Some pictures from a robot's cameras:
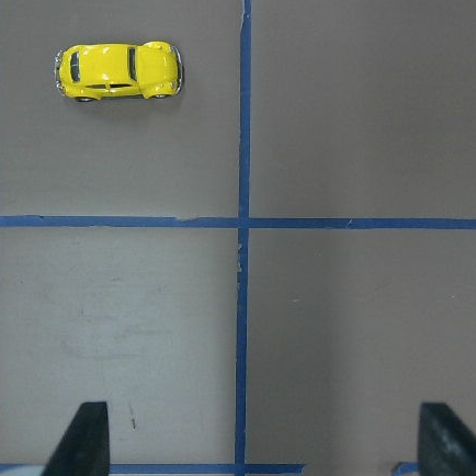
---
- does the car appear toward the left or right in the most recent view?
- left
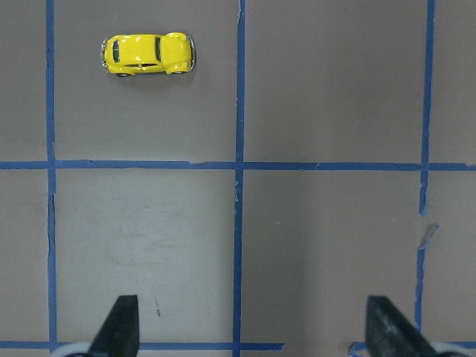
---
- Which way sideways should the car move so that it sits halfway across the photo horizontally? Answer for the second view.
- right
